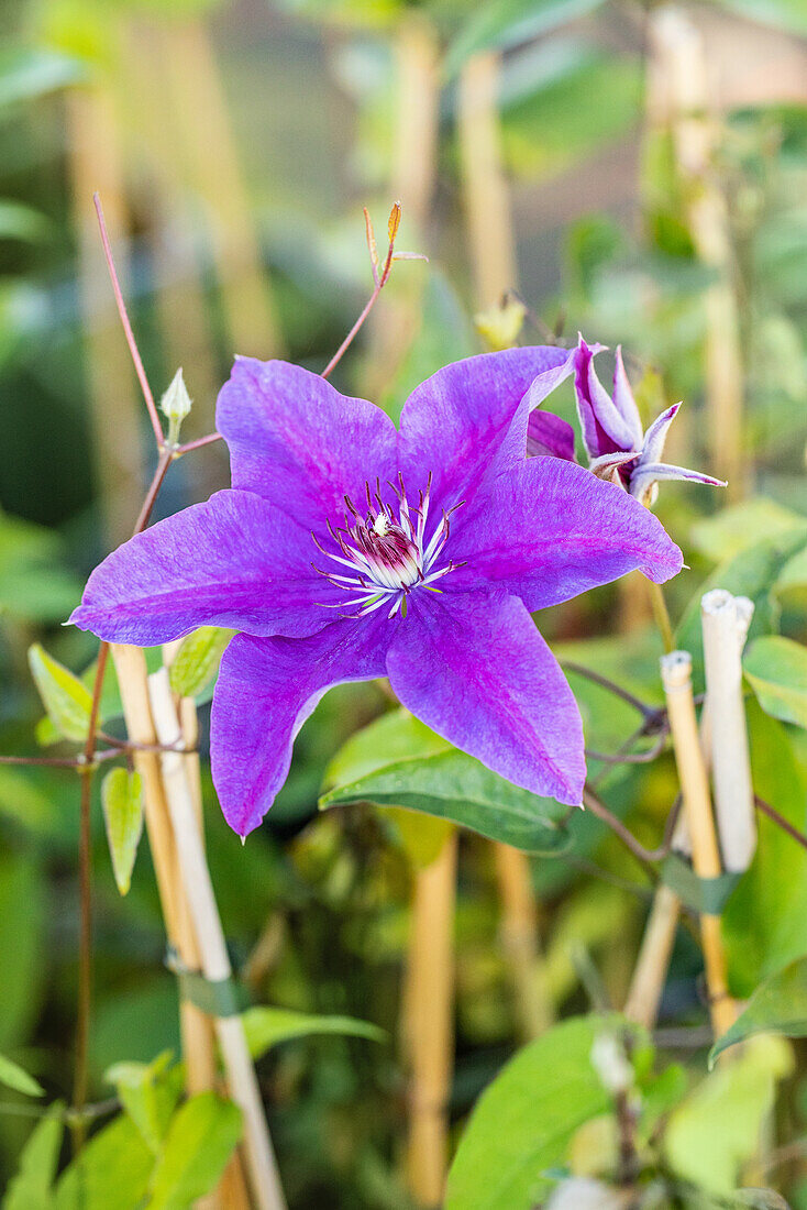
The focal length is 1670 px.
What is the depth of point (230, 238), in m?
0.883
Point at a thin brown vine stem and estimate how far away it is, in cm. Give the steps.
Position in the image: (86, 834)
Endpoints: (79, 1146), (100, 217)
Size in pixels = √((100 − 79)² + (1146 − 217)²) = 929 px
True size ≈ 22.9 cm
Depth = focal length × true size / size in pixels = 1670 × 22.9 / 929 = 41.2 cm
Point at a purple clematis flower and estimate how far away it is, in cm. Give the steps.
Position in the image: (382, 570)
Endpoints: (76, 608), (662, 531)
Size in pixels = √((662 − 76)² + (608 − 531)²) = 591 px
True size ≈ 12.3 cm
Depth = focal length × true size / size in pixels = 1670 × 12.3 / 591 = 34.8 cm
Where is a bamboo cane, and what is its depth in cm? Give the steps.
Position in the image: (705, 221)
Endpoints: (672, 8), (741, 494)
Size in pixels = √((741 − 672)² + (494 − 8)²) = 491 px
True size ≈ 18.7 cm
Depth = focal length × true size / size in pixels = 1670 × 18.7 / 491 = 63.6 cm
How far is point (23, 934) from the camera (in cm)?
62.4
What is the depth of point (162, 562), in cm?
34.3
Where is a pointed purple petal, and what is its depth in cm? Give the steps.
Position in the image: (208, 576)
Endpoints: (83, 597), (317, 554)
Size in pixels = √((317 − 83)² + (597 − 554)²) = 238 px
True size ≈ 5.0 cm
Depth = focal length × true size / size in pixels = 1670 × 5.0 / 238 = 35.1 cm
